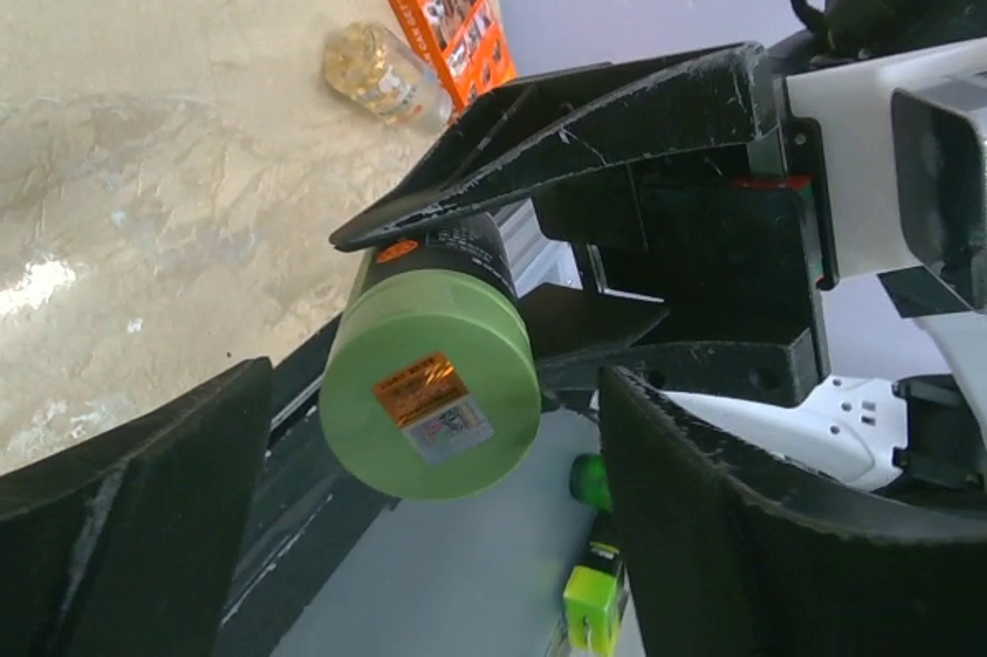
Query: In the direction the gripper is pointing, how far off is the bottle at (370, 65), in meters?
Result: 0.282m
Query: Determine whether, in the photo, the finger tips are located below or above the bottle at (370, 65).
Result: below
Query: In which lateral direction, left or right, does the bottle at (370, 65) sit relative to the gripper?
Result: left
